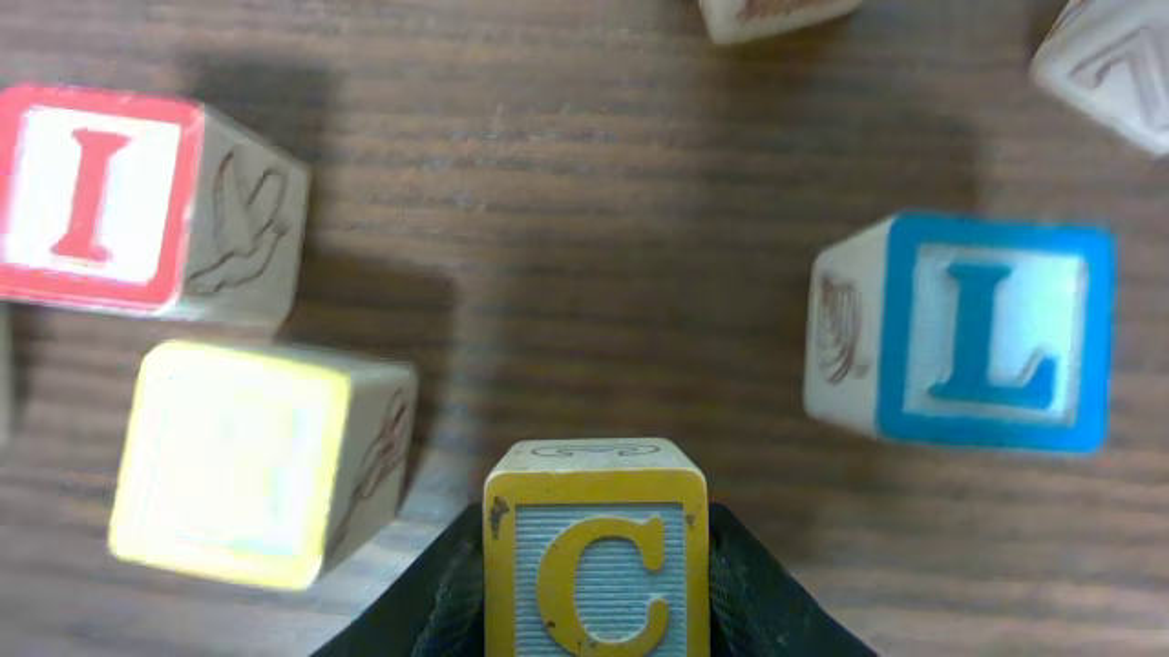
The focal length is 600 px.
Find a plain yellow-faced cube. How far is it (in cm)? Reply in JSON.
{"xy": [240, 455], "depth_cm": 8.1}
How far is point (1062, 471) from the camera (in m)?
0.11
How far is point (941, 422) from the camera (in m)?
0.08
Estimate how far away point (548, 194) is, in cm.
11.2
